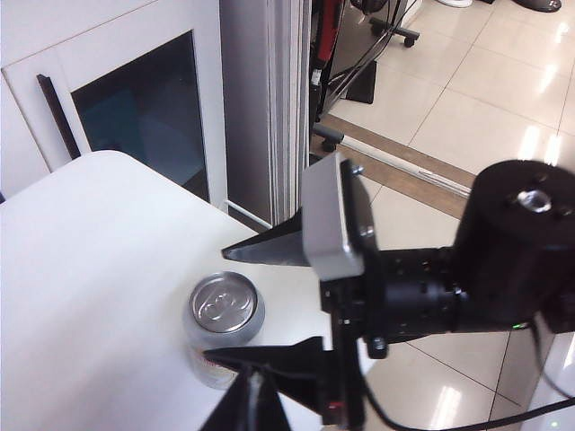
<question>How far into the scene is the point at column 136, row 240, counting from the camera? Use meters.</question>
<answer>0.5</answer>
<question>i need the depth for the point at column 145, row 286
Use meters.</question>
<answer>0.4</answer>
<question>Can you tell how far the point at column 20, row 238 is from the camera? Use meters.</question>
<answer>0.5</answer>
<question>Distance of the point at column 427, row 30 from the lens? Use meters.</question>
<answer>2.6</answer>
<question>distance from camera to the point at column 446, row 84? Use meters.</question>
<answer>2.2</answer>
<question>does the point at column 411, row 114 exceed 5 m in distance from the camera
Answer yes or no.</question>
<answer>No</answer>
